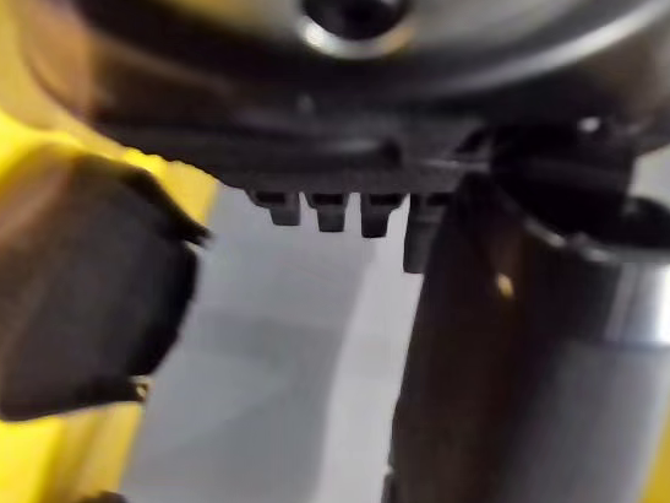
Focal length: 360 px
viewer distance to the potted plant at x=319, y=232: no potted plant in this image
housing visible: yes
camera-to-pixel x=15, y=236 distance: 0.074 metres
